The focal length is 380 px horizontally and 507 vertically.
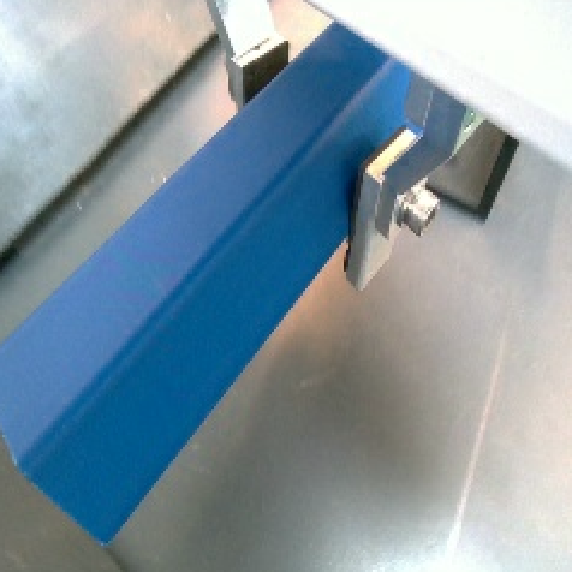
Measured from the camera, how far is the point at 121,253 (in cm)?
10.6

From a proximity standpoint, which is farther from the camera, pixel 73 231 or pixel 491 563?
pixel 73 231

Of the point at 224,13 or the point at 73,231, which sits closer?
the point at 224,13

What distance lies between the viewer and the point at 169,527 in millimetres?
152

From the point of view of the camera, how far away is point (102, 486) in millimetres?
101

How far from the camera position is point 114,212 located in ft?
0.76

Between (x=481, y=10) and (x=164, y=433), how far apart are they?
0.11 metres

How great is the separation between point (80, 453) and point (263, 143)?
0.277 feet

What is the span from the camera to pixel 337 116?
0.415ft

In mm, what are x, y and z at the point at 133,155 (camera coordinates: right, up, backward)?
(-103, 66, -253)

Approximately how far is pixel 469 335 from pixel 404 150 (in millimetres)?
94

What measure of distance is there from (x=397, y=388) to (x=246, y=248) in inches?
3.91

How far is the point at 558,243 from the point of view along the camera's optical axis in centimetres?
20.7

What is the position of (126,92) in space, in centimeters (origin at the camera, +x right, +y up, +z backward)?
(-10.9, 9.9, -25.4)

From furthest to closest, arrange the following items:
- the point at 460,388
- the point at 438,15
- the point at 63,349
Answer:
1. the point at 460,388
2. the point at 63,349
3. the point at 438,15

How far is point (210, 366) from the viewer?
11.8 cm

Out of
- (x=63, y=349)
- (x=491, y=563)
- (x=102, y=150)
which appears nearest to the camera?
(x=63, y=349)

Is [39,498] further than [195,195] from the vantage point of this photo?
Yes

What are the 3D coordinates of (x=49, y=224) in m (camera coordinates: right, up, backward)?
(-0.144, 0.028, -0.228)

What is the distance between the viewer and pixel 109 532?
109 millimetres

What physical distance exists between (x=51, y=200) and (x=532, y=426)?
0.892ft

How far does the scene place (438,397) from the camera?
0.564 ft

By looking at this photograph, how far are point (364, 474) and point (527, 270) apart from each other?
12.4cm
